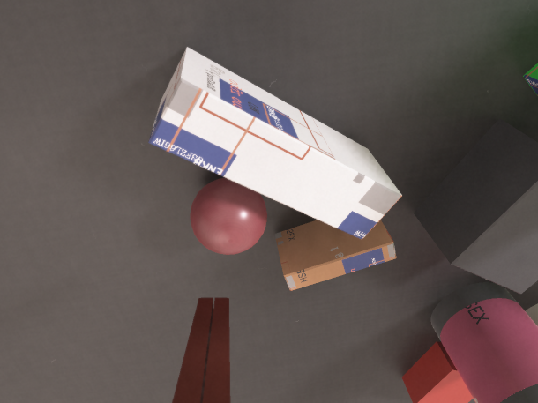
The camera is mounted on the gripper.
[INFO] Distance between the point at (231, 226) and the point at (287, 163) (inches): 1.8 inches
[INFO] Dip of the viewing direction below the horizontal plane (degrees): 55 degrees
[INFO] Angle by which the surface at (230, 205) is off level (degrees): 51 degrees
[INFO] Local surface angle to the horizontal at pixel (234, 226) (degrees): 23 degrees
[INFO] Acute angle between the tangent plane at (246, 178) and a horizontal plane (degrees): 0 degrees
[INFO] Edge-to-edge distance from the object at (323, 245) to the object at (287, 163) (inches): 0.7 inches
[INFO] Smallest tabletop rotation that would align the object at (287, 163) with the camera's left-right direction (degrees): 32 degrees
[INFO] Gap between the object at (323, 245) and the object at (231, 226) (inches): 0.8 inches
